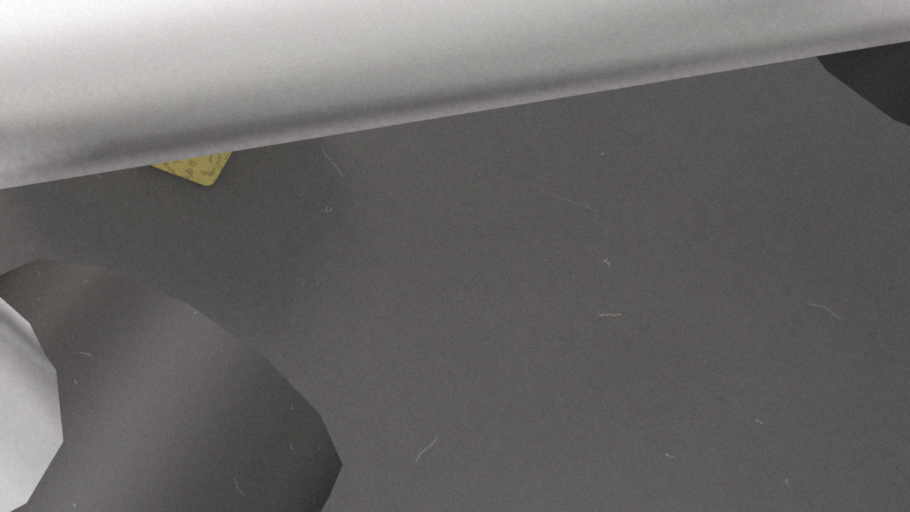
* **camera-nearest of pixel column 167, row 290 and pixel column 100, row 150:** pixel column 100, row 150
* **distance camera to pixel column 302, row 2:** 51.6 cm
* **pixel column 700, row 130 z distance from camera:** 84.6 cm
